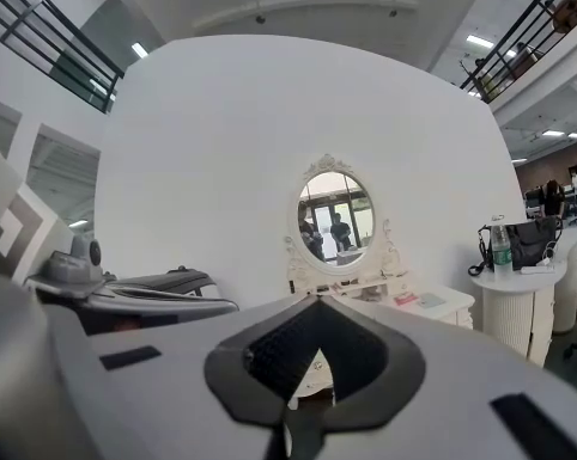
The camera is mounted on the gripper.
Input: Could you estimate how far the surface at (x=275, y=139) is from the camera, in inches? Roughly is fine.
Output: 41 inches.
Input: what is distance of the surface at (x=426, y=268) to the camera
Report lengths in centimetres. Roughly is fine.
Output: 91 centimetres.
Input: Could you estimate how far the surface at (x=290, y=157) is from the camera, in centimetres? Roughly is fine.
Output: 102 centimetres.
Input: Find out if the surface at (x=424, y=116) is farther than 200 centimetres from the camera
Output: No.
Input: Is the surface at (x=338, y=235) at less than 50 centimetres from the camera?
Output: No.
